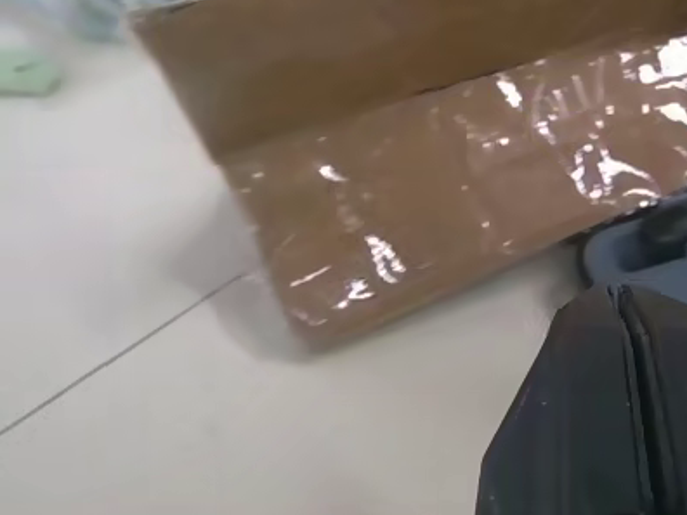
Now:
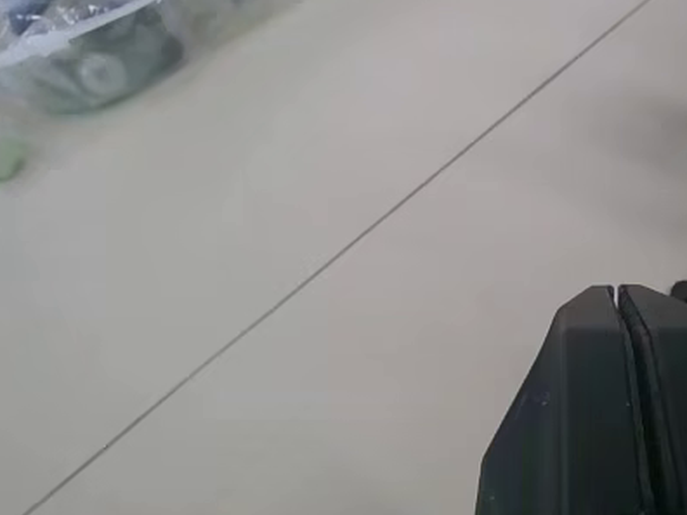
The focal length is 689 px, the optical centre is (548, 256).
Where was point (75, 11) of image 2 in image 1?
out of view
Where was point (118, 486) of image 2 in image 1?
[145, 376]
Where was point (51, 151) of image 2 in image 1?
[87, 73]
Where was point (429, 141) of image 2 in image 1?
hidden
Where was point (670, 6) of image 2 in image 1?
out of view
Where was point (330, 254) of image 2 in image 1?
hidden
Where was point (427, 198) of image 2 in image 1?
hidden
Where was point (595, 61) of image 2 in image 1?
hidden
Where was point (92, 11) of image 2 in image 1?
out of view
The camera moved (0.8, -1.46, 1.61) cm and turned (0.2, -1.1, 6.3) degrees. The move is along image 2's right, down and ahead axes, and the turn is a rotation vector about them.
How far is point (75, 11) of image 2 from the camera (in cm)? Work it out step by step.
Same point in image 1: out of view, so can't triangulate
Depth by eye ≈ 31.4 cm
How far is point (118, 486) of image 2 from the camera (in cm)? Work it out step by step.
Same point in image 1: (145, 376)
Lens distortion: too large to triangulate
Depth by eye ≈ 18.7 cm
